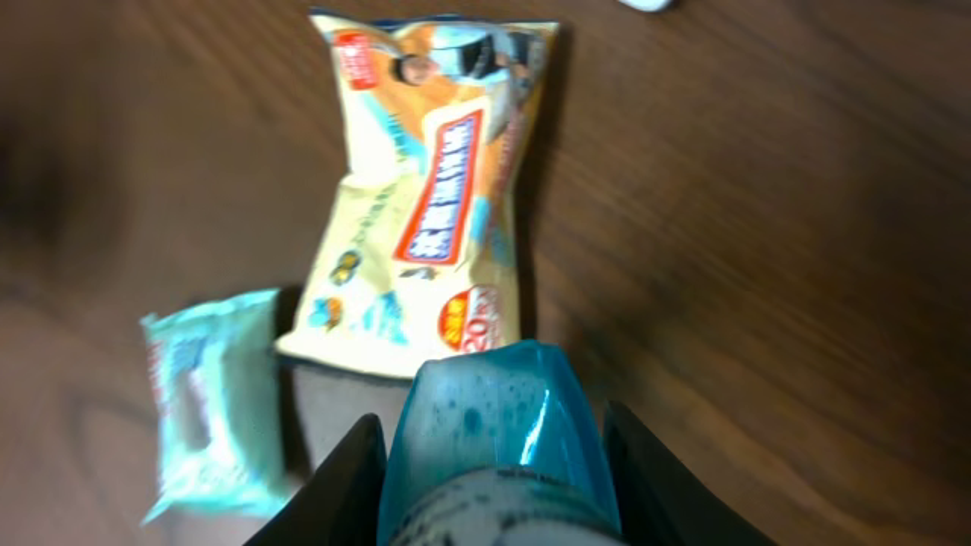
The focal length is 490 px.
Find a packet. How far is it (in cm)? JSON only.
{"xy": [210, 342], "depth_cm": 26.5}
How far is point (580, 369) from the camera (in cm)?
27.3
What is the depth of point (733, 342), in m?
0.264
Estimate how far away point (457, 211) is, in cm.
24.7
